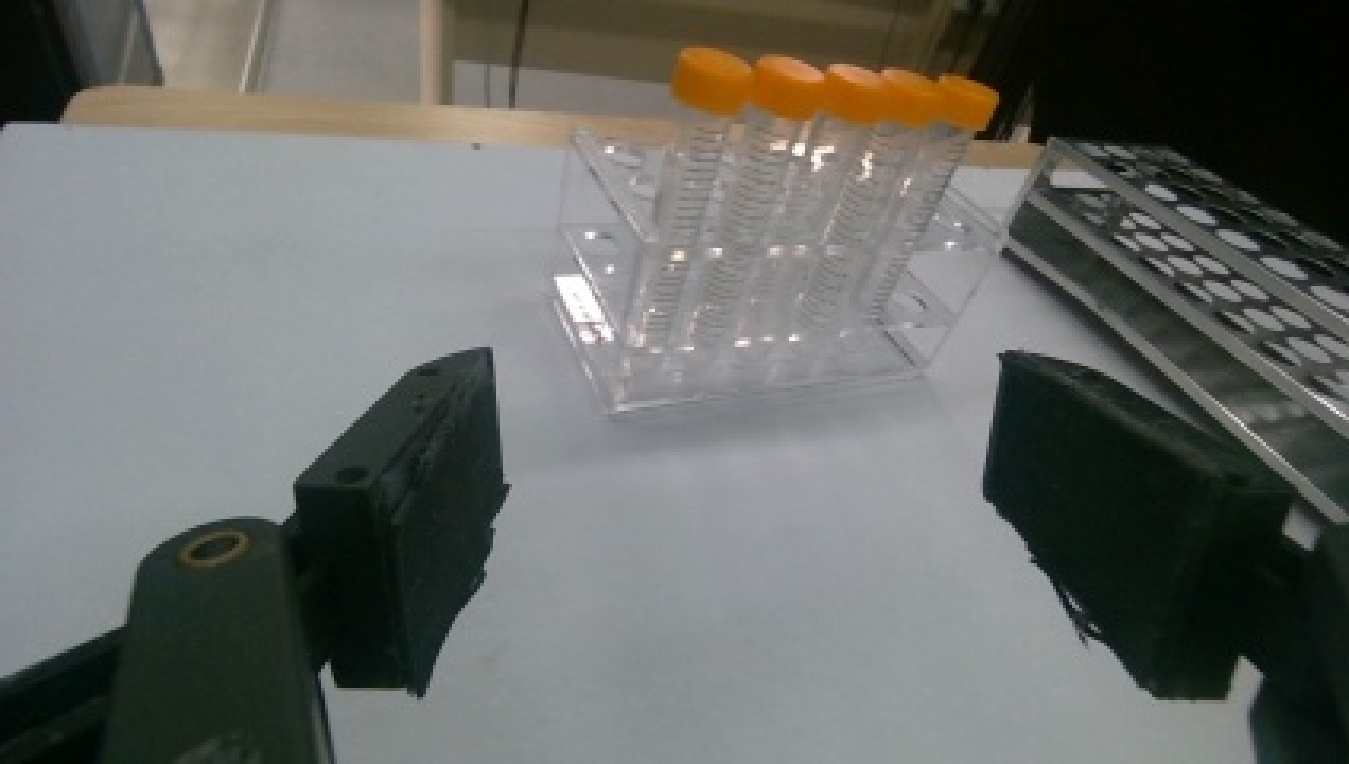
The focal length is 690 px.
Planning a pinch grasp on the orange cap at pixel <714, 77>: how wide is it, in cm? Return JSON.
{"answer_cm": 2.0}
